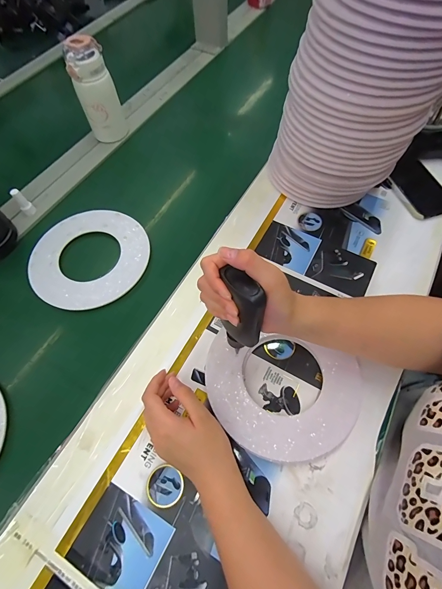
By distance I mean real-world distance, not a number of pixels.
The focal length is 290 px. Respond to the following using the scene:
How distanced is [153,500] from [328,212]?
0.500 metres

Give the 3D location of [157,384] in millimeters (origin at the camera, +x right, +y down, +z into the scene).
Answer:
(-74, 104, 341)

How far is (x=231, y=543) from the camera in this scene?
0.276 meters

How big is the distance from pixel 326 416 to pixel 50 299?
426 millimetres

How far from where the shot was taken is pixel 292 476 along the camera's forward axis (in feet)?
1.124

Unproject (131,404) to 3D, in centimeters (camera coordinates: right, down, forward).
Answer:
(-11.8, 14.5, 38.7)

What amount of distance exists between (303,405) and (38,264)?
1.510 feet

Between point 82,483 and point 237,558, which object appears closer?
point 237,558

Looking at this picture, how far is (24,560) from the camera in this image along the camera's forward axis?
0.310m

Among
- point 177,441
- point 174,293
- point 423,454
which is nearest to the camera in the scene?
point 423,454

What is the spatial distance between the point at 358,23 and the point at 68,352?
0.543 meters

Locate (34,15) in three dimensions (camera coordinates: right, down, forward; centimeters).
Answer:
(-53.1, -79.6, 83.7)

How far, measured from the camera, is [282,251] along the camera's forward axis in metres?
0.488

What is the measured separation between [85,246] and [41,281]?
8.9 centimetres

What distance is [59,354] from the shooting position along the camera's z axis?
442 millimetres

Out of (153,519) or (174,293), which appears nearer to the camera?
(153,519)

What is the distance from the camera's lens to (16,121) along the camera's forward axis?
928mm

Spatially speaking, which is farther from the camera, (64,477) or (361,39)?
(64,477)

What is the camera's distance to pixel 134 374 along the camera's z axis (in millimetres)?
405

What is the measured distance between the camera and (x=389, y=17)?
28.0 cm

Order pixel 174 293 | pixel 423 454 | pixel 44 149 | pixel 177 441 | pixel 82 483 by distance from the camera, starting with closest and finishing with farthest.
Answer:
1. pixel 423 454
2. pixel 177 441
3. pixel 82 483
4. pixel 174 293
5. pixel 44 149

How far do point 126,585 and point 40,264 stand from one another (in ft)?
1.442

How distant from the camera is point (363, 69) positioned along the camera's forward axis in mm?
331
